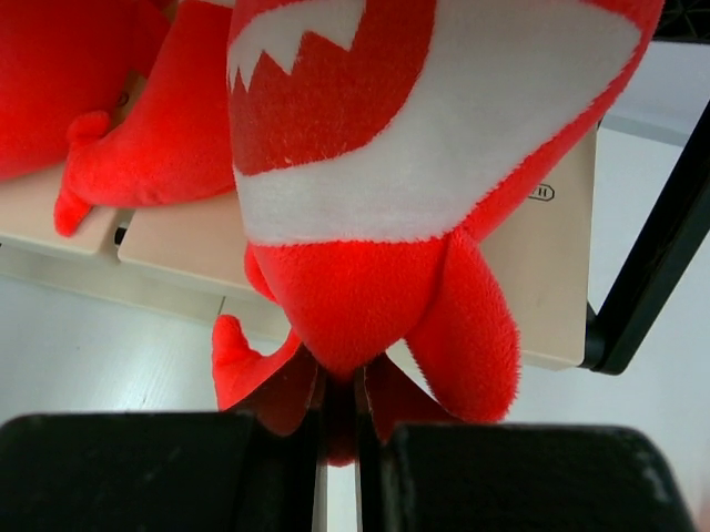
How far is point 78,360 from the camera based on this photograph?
1.367ft

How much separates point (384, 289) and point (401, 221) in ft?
0.050

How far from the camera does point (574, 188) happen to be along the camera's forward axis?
0.225 metres

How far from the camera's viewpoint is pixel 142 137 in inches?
7.18

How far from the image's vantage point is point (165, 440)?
1.29 inches

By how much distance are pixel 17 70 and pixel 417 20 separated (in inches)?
7.13

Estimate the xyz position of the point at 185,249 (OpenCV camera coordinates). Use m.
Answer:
(-0.081, -0.010, 0.208)

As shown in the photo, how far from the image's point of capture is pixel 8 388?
408mm

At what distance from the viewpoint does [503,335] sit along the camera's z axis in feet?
0.311

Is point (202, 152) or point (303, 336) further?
point (202, 152)

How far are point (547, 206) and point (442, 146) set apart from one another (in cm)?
15.9

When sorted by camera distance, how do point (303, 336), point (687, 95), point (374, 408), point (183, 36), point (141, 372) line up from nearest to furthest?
1. point (374, 408)
2. point (303, 336)
3. point (183, 36)
4. point (141, 372)
5. point (687, 95)

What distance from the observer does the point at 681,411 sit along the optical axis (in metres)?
0.420

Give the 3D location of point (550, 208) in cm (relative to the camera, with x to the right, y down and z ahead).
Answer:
(10.0, -3.1, 22.1)

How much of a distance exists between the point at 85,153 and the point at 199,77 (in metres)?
0.061

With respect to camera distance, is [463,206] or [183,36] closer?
[463,206]

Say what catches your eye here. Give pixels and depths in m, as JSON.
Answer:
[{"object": "red-orange shark", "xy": [422, 145], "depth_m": 0.085}, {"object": "shelf", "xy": [544, 278], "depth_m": 0.211}]

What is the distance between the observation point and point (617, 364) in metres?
0.206
